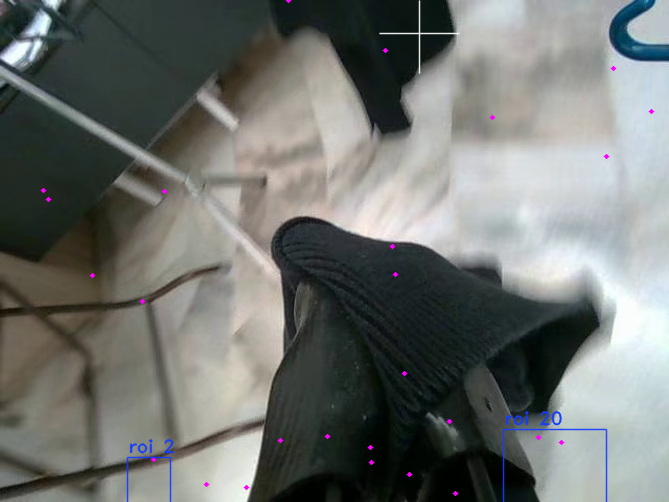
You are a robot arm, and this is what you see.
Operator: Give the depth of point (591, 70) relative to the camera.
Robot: 860 mm
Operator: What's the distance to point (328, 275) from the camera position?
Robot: 73 mm
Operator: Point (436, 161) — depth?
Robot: 963 mm
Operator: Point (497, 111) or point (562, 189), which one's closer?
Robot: Point (562, 189)
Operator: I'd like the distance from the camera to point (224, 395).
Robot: 1014 mm
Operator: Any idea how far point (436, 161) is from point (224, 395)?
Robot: 743 mm
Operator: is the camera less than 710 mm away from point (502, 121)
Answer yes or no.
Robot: No
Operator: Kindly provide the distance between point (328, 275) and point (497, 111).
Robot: 977 mm
